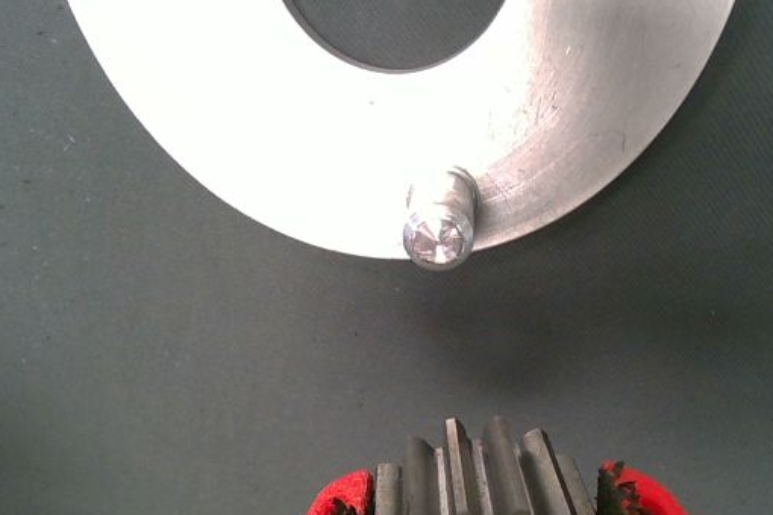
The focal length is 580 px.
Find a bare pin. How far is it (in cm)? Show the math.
Position in the image: (441, 230)
Edge pixels: (405, 215), (475, 221)
Size in the image = sqrt((475 - 405)^2 + (221 - 215)^2) = 70 px
Physical size ≈ 1.4 cm
Distance from the camera = focal length * physical size / size in the image = 580 * 1.4 / 70 = 11.6 cm
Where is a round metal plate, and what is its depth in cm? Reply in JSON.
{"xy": [247, 141], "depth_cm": 12.3}
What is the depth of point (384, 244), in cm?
13.4
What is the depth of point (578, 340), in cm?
15.2
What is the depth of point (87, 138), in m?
0.131
